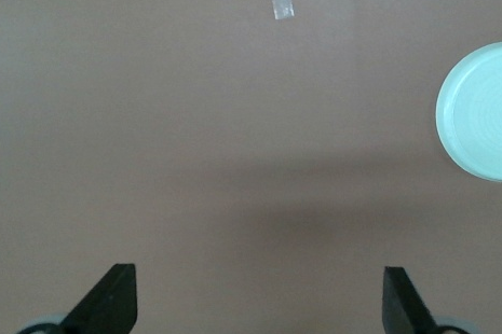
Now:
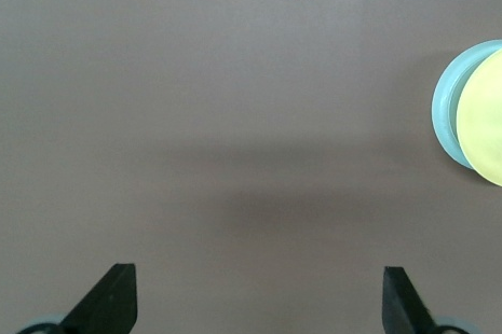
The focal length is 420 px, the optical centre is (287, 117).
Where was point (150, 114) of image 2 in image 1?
[155, 144]
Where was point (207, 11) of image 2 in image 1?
[202, 39]
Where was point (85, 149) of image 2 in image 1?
[96, 182]
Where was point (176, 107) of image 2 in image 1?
[179, 135]
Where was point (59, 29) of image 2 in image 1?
[65, 68]
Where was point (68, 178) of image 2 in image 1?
[82, 211]
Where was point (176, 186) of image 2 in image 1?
[185, 214]
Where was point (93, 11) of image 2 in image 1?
[95, 48]
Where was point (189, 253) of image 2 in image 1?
[202, 280]
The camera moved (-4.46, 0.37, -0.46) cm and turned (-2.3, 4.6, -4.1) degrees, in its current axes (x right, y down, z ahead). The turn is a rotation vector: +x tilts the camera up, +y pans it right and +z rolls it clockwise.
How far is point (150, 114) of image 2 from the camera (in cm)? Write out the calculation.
In image 1: (155, 144)
Lens distortion: small
With the camera's turn undone = (155, 144) rotated by (2.3, -4.6, 4.1) degrees = (116, 117)
Shift in x = 116 − 150 = -34 px
Pixels from centre = 116 − 287 = -171 px
Depth = (focal length × move right − pixels from centre × move ahead) / shift = (420 × (-4.46) − (-171) × (-0.46)) / (-34) = (-1873.2 − 78.66) / (-34) = -1951.86 / (-34) = 57.4 cm
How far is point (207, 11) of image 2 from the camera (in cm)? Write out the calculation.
In image 1: (202, 39)
Lens distortion: small
With the camera's turn undone = (202, 39) rotated by (2.3, -4.6, 4.1) degrees = (172, 12)
Shift in x = 172 − 207 = -35 px
Pixels from centre = 172 − 287 = -115 px
Depth = (focal length × move right − pixels from centre × move ahead) / shift = (420 × (-4.46) − (-115) × (-0.46)) / (-35) = (-1873.2 − 52.9) / (-35) = -1926.1 / (-35) = 55.0 cm
